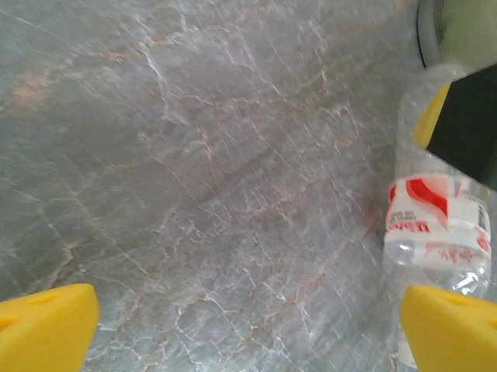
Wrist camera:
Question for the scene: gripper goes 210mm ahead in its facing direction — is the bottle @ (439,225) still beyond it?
No
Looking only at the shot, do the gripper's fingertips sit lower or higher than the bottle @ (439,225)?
Lower
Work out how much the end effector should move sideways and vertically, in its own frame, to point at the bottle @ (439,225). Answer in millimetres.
117mm to the right and 30mm down
